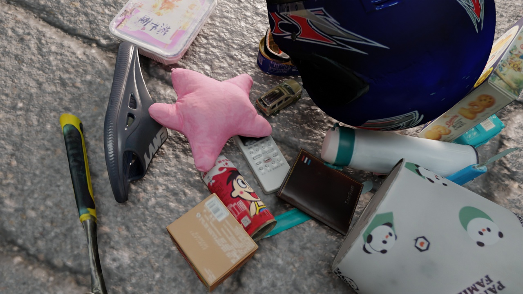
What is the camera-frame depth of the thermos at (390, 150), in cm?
58.3
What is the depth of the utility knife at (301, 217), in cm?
59.4
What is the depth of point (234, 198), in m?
0.531
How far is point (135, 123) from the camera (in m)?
0.532
